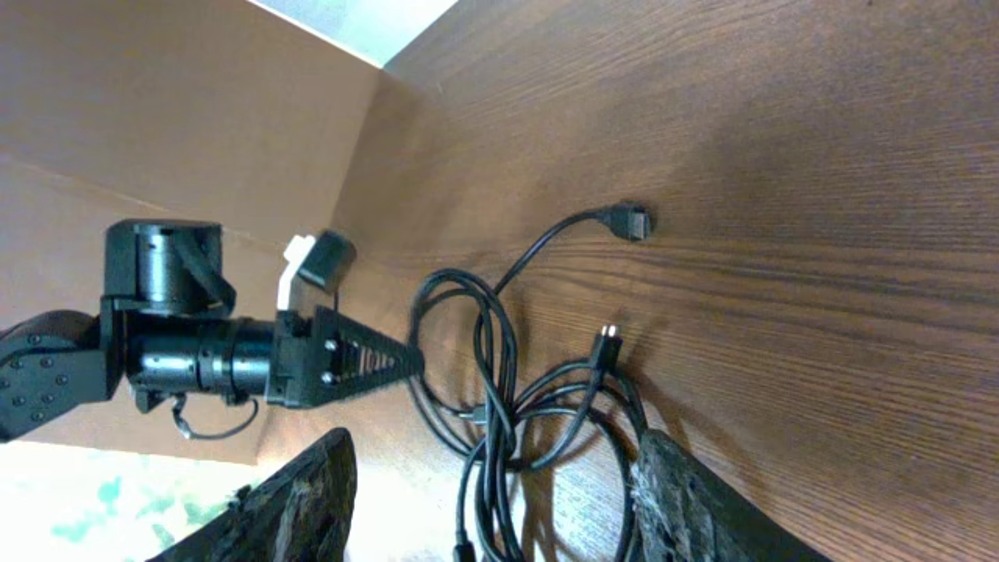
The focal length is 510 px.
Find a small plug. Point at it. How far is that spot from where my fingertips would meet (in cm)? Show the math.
Where the fingertips would meet: pixel (494, 465), depth ≈ 9.5 cm
Small plug: pixel (604, 350), depth ≈ 29.5 cm
Ahead = object depth - fingertip depth = 29.5 - 9.5 = 20.0 cm
Right of the fingertips ≈ 6.4 cm
Down from the fingertips ≈ 0.7 cm
Distance = √(ahead² + right² + down²) = √(20.0² + 6.4² + 0.7²) = 21.0 cm
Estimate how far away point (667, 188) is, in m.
0.30
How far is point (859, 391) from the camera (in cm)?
19.1
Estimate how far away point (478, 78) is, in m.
0.59
